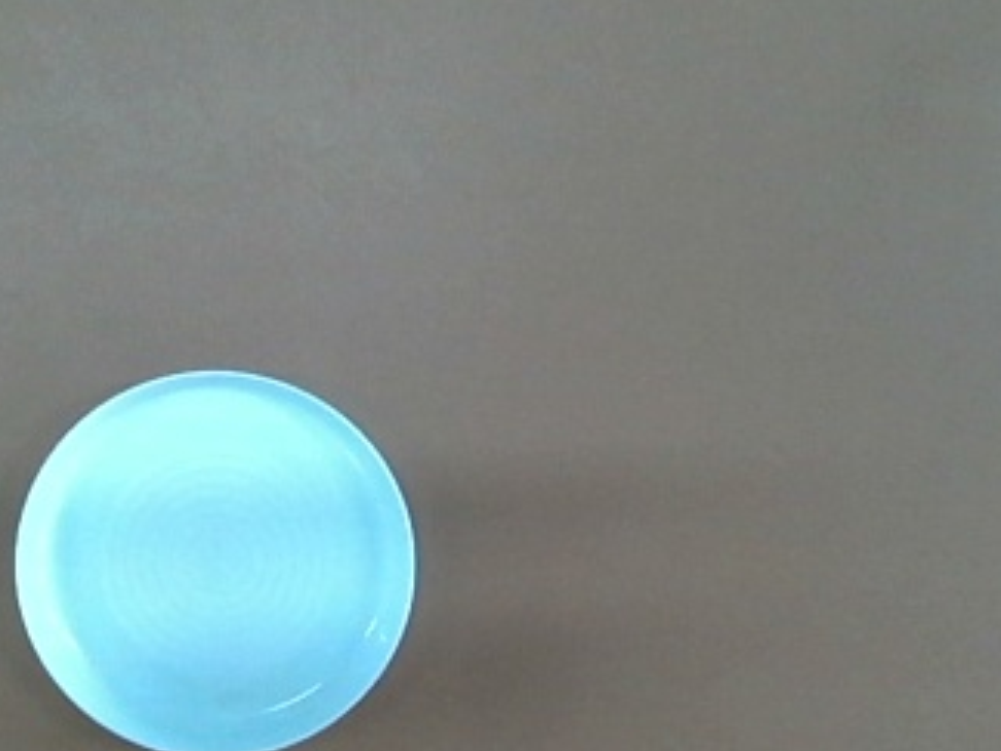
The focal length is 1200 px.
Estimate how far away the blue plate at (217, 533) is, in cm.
55.8
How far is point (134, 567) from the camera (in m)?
0.571
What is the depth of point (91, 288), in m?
0.552
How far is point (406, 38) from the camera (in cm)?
54.3
